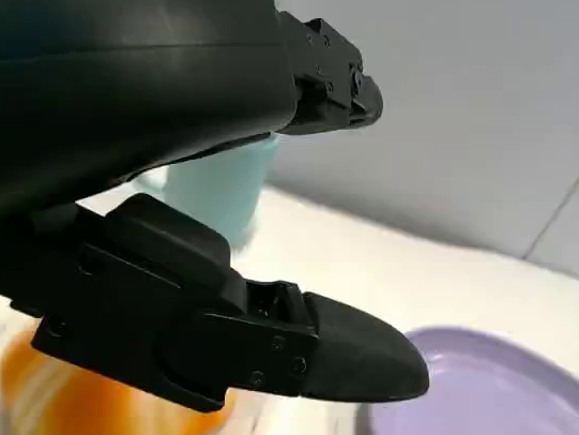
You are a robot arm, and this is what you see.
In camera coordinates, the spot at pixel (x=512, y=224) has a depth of 18.5 inches.
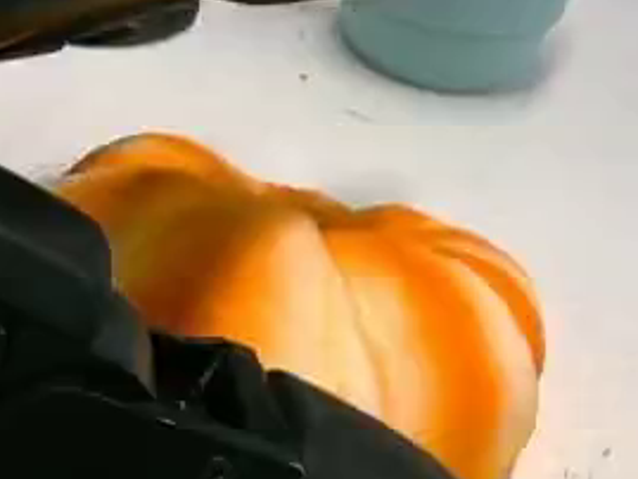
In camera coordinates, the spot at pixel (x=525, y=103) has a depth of 11.8 inches.
